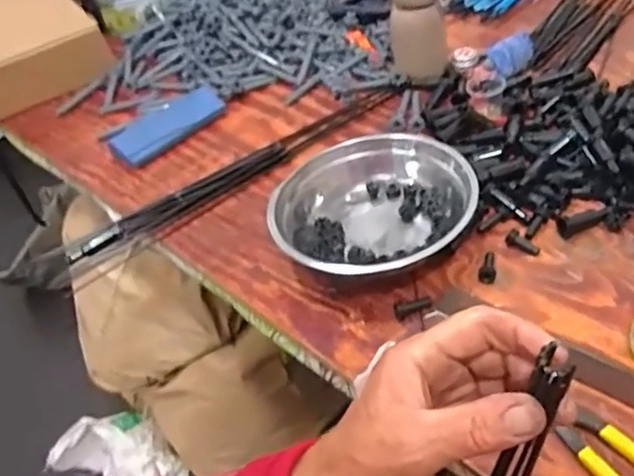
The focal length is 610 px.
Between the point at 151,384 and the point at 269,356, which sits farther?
the point at 151,384

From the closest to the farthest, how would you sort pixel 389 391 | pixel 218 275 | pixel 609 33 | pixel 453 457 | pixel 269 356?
pixel 453 457
pixel 389 391
pixel 218 275
pixel 609 33
pixel 269 356

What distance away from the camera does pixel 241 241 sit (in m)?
0.739

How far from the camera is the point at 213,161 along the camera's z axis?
878 millimetres

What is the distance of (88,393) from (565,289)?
1.519 meters

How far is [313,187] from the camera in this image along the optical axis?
760 mm

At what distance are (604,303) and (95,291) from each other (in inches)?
34.78

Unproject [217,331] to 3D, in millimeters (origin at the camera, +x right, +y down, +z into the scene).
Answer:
(-156, 154, 1045)

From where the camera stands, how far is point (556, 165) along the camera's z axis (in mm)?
699

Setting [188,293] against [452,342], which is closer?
[452,342]

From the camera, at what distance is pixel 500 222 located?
26.19 inches

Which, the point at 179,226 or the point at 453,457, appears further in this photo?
the point at 179,226

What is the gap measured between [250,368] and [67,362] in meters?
0.934

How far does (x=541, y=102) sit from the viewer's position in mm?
805

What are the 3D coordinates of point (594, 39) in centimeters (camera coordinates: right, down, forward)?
(43.7, -31.4, 91.3)

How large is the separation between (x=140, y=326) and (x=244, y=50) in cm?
50.3

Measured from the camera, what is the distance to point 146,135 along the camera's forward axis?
3.020 feet

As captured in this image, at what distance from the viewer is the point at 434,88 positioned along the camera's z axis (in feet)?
2.877

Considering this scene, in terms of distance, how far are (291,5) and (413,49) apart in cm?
27.4

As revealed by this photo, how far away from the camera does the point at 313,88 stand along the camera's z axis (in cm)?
96.1

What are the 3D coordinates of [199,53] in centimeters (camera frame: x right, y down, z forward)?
(-18.6, -30.4, 106.4)

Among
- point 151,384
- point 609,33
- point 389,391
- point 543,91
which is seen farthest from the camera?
point 151,384

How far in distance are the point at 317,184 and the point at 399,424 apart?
1.649 feet
